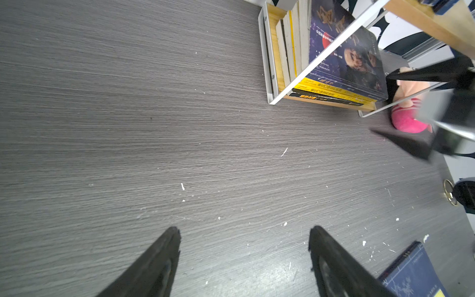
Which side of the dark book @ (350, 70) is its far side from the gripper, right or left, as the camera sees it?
right
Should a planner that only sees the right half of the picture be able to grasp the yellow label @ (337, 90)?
yes
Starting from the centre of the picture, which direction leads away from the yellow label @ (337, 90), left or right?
left
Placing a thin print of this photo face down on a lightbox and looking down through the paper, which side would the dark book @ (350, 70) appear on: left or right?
left
